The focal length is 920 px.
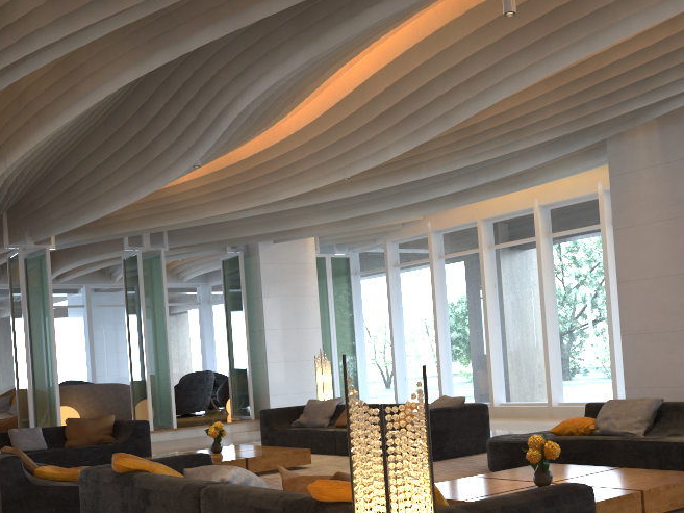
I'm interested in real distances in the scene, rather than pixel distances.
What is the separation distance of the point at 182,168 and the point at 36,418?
716 centimetres

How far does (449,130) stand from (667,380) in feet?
12.9

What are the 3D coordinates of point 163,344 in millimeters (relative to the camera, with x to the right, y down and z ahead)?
(-3180, 1601, 16847)

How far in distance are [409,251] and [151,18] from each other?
37.9ft

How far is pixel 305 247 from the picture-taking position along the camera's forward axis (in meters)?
18.3

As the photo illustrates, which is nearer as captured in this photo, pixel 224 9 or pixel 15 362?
pixel 224 9

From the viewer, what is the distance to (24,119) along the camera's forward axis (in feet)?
30.3

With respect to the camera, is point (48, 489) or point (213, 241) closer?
point (48, 489)

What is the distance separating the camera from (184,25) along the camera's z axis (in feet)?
22.8

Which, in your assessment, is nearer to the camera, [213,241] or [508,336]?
[508,336]

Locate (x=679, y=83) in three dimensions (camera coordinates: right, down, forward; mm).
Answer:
(3207, -1647, 8730)

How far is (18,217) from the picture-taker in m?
15.5

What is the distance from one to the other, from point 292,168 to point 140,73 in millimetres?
4958

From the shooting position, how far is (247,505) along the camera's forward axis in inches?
170

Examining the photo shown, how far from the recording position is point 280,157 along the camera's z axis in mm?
12293

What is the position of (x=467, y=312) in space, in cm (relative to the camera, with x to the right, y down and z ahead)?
(230, 102, 1675)

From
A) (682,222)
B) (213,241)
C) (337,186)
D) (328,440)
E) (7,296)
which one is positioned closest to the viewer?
(682,222)

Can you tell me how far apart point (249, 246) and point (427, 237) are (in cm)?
341

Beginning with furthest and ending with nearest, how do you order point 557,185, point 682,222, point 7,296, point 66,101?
point 7,296
point 557,185
point 682,222
point 66,101

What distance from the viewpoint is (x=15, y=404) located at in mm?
18005

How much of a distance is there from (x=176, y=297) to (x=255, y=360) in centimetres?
771

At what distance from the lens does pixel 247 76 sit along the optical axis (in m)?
8.14

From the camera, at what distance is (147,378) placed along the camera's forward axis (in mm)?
16391
